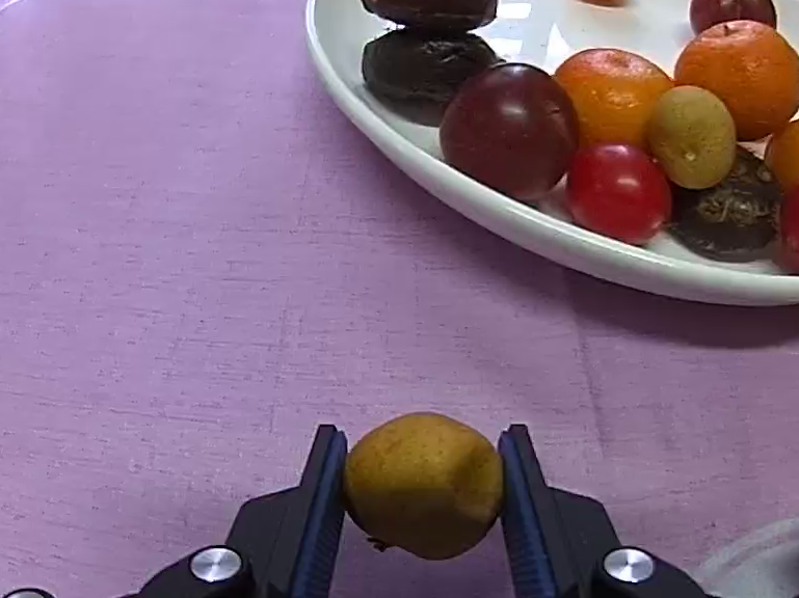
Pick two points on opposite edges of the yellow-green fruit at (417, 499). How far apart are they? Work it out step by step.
Actual size ≈ 2.4 cm
Edge pixels: (401, 547), (445, 417)
Size in the image = √((445 - 401)² + (547 - 417)²) = 137 px
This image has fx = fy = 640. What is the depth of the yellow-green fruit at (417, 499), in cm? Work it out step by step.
Distance = focal length × actual size / size in the image = 640 × 2.4 / 137 = 11.2 cm
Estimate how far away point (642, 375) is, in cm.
16.2
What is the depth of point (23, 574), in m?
0.117
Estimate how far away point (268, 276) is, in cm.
17.4
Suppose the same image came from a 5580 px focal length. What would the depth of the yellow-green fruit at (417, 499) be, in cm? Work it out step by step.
Distance = focal length × actual size / size in the image = 5580 × 2.4 / 137 = 97.8 cm
